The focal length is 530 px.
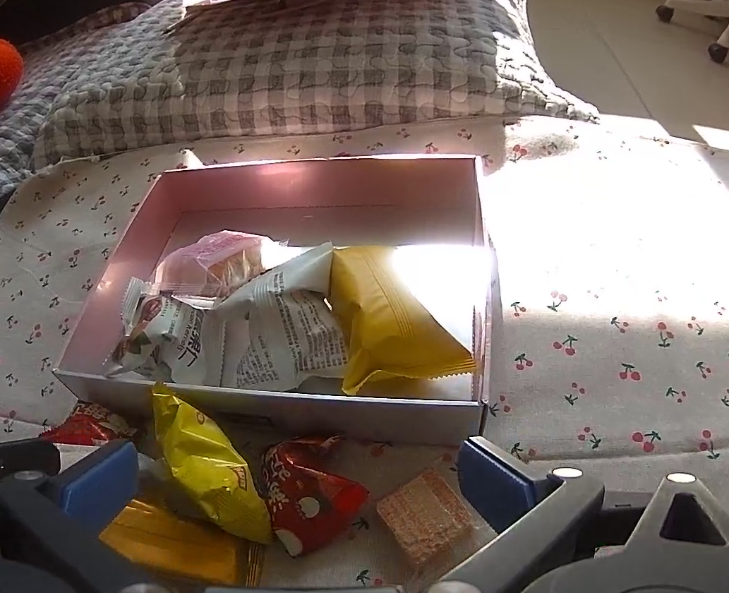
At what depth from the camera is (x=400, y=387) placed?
27.9 centimetres

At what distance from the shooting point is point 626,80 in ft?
3.84

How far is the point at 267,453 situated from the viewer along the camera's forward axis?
0.833 feet

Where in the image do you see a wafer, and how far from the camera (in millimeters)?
(425, 512), 228 millimeters

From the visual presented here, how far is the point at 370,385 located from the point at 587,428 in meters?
0.12

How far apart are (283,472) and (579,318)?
204mm

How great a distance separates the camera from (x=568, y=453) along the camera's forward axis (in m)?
0.26

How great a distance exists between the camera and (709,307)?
30.8 centimetres

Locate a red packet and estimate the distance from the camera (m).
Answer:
(309, 490), 0.236 m

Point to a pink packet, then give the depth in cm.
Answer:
(206, 259), 30.2 cm

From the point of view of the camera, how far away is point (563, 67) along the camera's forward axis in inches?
48.61

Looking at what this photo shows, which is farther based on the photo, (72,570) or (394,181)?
(394,181)

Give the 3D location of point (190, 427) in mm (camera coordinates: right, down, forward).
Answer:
(-84, 64, 241)

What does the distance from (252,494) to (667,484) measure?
18.9 centimetres

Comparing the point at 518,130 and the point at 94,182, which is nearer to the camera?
the point at 518,130

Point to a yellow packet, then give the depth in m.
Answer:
(389, 315), 0.269 m

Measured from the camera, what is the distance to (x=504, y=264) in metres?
0.35

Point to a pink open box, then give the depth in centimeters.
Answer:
(273,401), 25.3 centimeters

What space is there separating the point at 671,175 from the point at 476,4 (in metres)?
0.29

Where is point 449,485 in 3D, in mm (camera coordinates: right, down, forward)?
(45, 95, 255)

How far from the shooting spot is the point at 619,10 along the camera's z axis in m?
1.51

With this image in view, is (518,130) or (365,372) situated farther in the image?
(518,130)
